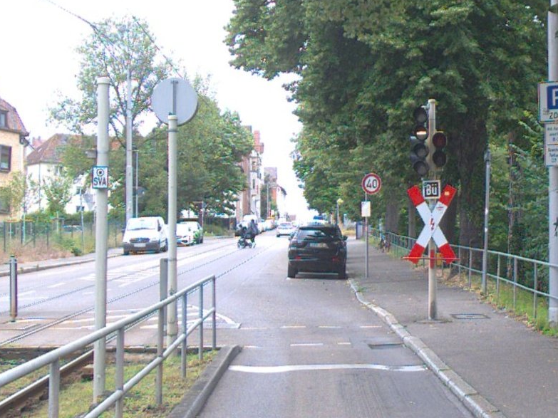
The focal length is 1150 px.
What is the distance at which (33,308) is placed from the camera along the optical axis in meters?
24.2

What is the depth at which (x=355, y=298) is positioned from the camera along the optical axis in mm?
26385

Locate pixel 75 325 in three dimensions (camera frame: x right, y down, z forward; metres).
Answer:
(-3.54, 1.94, 20.26)

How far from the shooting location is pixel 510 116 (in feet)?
83.7

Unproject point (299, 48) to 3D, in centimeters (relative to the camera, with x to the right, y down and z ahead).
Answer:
(52, -379, 2863)

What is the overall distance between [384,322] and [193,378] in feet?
29.1

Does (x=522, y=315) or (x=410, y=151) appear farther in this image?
(x=410, y=151)

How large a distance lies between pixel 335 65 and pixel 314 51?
60cm

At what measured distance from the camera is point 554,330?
16.4m

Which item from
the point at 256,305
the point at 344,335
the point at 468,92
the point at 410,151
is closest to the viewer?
the point at 344,335

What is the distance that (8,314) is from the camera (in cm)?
2269

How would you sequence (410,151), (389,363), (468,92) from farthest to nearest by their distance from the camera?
(410,151)
(468,92)
(389,363)

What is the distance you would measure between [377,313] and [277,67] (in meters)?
10.4

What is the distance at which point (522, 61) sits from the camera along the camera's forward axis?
2571cm

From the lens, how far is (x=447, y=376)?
468 inches

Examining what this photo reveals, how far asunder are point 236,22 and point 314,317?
1247 centimetres

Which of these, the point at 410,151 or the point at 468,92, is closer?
the point at 468,92

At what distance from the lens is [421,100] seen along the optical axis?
24791 mm

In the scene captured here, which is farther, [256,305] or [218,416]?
[256,305]

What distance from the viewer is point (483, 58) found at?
85.2 feet

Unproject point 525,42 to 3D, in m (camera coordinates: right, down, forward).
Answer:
(5.62, -3.62, 26.02)

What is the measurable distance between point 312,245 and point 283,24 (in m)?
8.25

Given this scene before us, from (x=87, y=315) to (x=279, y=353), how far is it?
7588 mm
